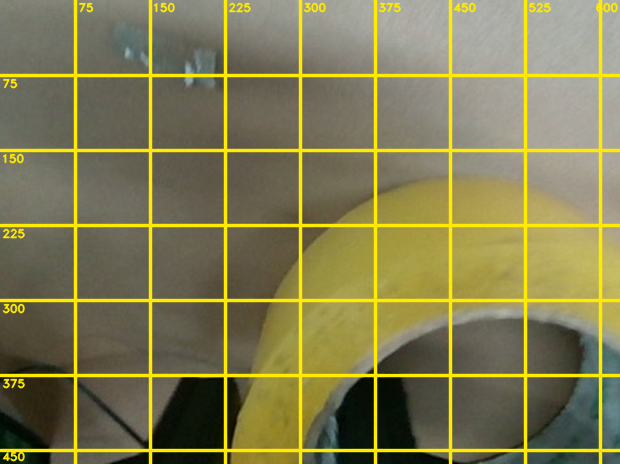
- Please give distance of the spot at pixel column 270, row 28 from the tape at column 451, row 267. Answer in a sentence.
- The distance separating the spot at pixel column 270, row 28 and the tape at column 451, row 267 is roughly 8.0 cm.
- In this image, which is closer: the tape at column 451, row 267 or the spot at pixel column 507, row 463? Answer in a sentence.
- Between the tape at column 451, row 267 and the spot at pixel column 507, row 463, the one closer to the camera is the tape at column 451, row 267.
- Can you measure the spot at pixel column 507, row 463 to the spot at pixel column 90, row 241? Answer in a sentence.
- Between the spot at pixel column 507, row 463 and the spot at pixel column 90, row 241, the distance is 14.0 cm.
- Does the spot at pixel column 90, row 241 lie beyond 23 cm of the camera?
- No
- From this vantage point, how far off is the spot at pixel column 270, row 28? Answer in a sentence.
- The scene depth at the spot at pixel column 270, row 28 is 15.5 cm.
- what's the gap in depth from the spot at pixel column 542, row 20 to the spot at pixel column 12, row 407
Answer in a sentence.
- Relative to the spot at pixel column 542, row 20, the spot at pixel column 12, row 407 is further back by 4.7 cm.
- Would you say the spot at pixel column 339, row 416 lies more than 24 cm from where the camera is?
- No
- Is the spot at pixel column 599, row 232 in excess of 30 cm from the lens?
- No
